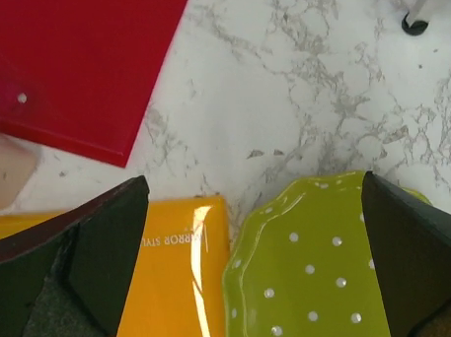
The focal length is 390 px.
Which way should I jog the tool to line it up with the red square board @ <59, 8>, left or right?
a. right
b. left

b

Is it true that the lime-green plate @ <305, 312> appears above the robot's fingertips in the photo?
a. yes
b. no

b

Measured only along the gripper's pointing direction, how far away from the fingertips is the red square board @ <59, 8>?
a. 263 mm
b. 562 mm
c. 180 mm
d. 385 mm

a

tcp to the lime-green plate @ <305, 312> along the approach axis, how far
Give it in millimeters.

5 mm

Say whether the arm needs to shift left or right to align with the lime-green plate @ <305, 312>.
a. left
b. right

b

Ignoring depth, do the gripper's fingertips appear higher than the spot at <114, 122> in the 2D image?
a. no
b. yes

a

